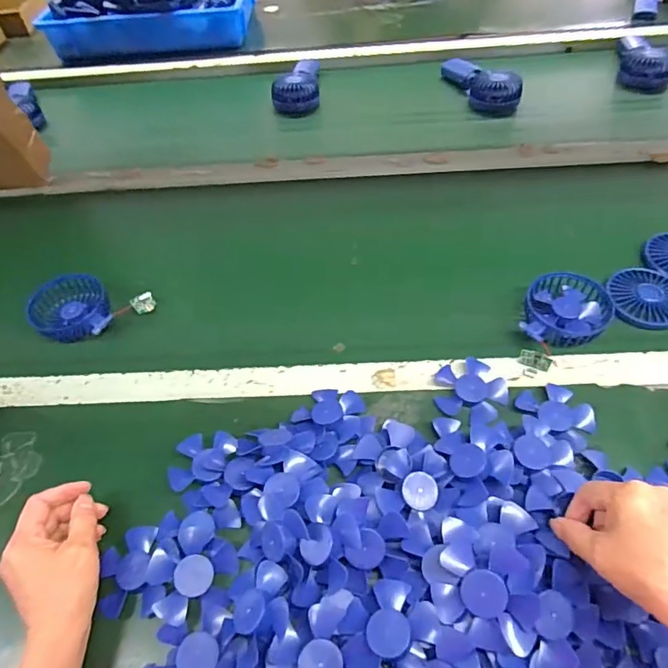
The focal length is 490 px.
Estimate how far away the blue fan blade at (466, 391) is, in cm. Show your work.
Edges: (434, 382), (506, 382)
Actual span: about 7.4 cm
Apparent span = 506 - 434 = 72 px
Depth = focal length * actual span / apparent span = 490 * 7.4 / 72 = 50.4 cm
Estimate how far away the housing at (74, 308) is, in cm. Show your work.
Edges: (26, 308), (110, 308)
Actual span: about 10.5 cm
Apparent span = 110 - 26 = 84 px
Depth = focal length * actual span / apparent span = 490 * 10.5 / 84 = 61.2 cm
